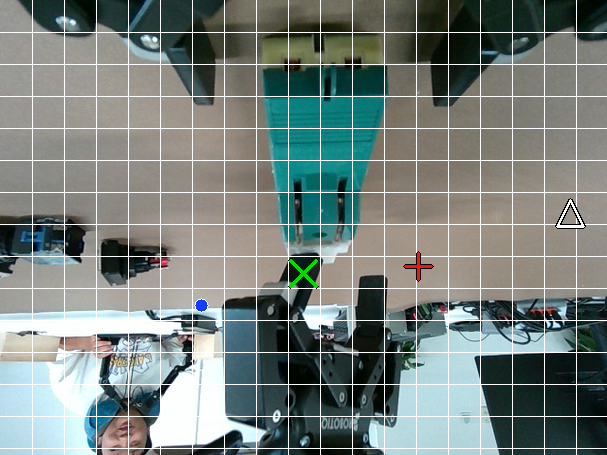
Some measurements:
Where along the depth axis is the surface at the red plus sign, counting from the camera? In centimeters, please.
46.1 centimeters
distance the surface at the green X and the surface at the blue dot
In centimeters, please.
53.7 centimeters
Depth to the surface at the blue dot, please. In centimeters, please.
70.3 centimeters
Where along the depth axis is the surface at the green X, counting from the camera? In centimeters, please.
21.8 centimeters
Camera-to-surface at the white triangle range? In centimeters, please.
30.4 centimeters
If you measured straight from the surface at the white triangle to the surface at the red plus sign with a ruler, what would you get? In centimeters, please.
18.6 centimeters
